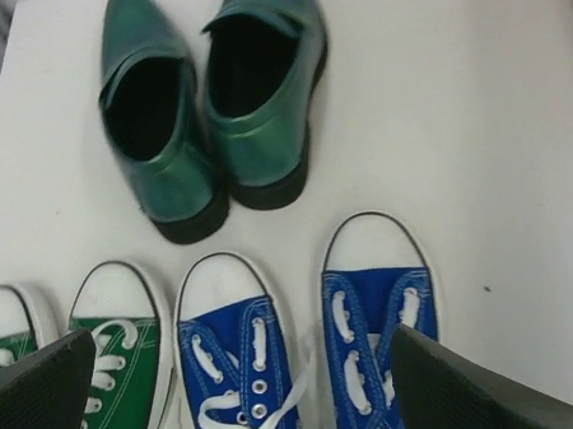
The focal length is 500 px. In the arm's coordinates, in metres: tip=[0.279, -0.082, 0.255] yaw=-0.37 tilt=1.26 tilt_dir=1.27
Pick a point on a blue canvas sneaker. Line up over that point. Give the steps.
Blue canvas sneaker: at (377, 281)
Where the gripper would land: (311, 417)
Gap right in the image ≈ 0.054 m
Gap up in the image ≈ 0.087 m
Image right, in the arm's axes = (cos(yaw), sin(yaw)) = (cos(-0.37), sin(-0.37)) = (0.932, -0.362)
Image up, in the arm's axes = (-sin(yaw), cos(yaw)) = (0.362, 0.932)
Move = gap right × image right + gap up × image up = 0.054 × (0.932, -0.362) + 0.087 × (0.362, 0.932) = (0.082, 0.062) m
Target = tip + move = (0.279, -0.082) + (0.082, 0.062) = (0.361, -0.020) m
Length of the move = √(0.082² + 0.062²) = 0.103 m
Already lined up (within 0.02 m)? 0.103 ≥ 0.02, so no
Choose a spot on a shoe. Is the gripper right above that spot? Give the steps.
Shoe: at (229, 349)
Where the gripper would land: (311, 417)
Gap right in the image ≈ -0.053 m
Gap up in the image ≈ 0.045 m
Image right, in the arm's axes = (cos(yaw), sin(yaw)) = (cos(-0.37), sin(-0.37)) = (0.932, -0.362)
Image up, in the arm's axes = (-sin(yaw), cos(yaw)) = (0.362, 0.932)
Move = gap right × image right + gap up × image up = -0.053 × (0.932, -0.362) + 0.045 × (0.362, 0.932) = (-0.033, 0.061) m
Target = tip + move = (0.279, -0.082) + (-0.033, 0.061) = (0.246, -0.021) m
Length of the move = √((-0.033)² + 0.061²) = 0.069 m
Lined up (within 0.02 m)? 0.069 ≥ 0.02, so no
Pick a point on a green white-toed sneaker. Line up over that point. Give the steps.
Green white-toed sneaker: at (12, 322)
Where the gripper would land: (311, 417)
Gap right in the image ≈ -0.242 m
Gap up in the image ≈ 0.079 m
Image right, in the arm's axes = (cos(yaw), sin(yaw)) = (cos(-0.37), sin(-0.37)) = (0.932, -0.362)
Image up, in the arm's axes = (-sin(yaw), cos(yaw)) = (0.362, 0.932)
Move = gap right × image right + gap up × image up = -0.242 × (0.932, -0.362) + 0.079 × (0.362, 0.932) = (-0.197, 0.161) m
Target = tip + move = (0.279, -0.082) + (-0.197, 0.161) = (0.082, 0.079) m
Length of the move = √((-0.197)² + 0.161²) = 0.254 m
Already lined up (within 0.02 m)? 0.254 ≥ 0.02, so no
